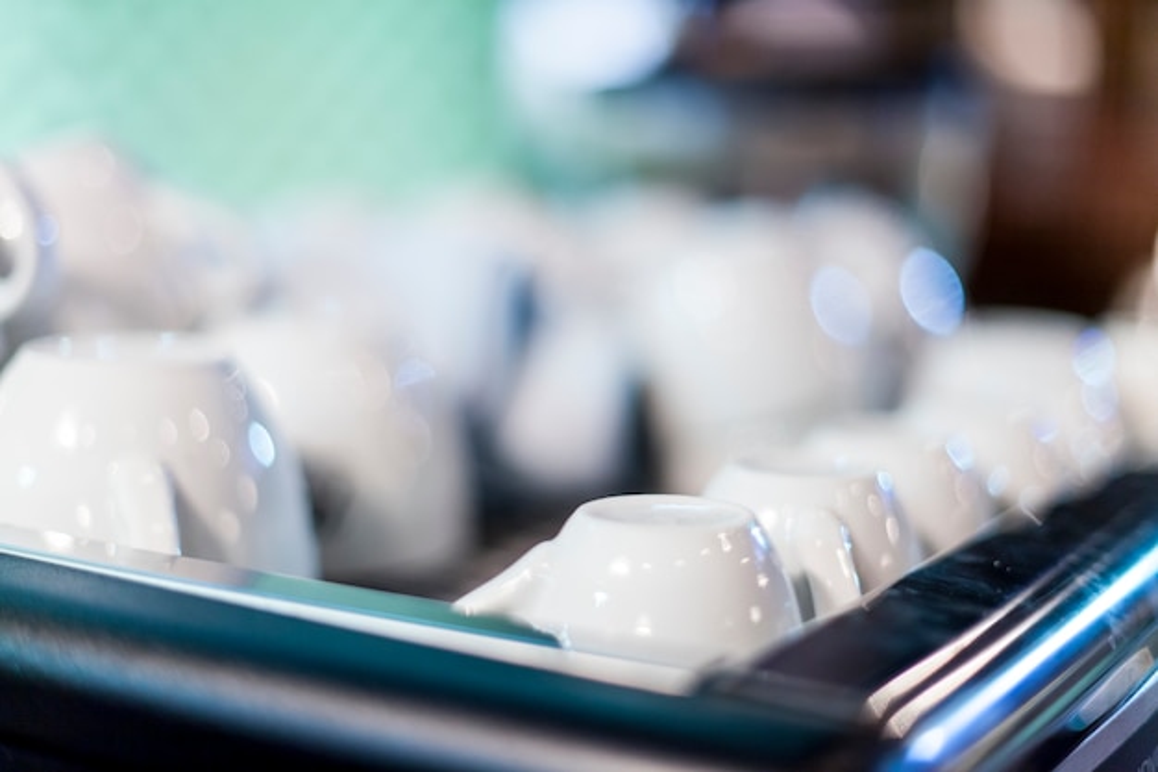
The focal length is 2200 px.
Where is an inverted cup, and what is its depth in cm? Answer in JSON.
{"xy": [652, 584], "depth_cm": 56.3}
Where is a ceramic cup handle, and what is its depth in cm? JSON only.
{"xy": [825, 561], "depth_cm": 62.0}
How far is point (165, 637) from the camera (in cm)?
51.6
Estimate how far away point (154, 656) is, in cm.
51.4
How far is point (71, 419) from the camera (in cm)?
62.9
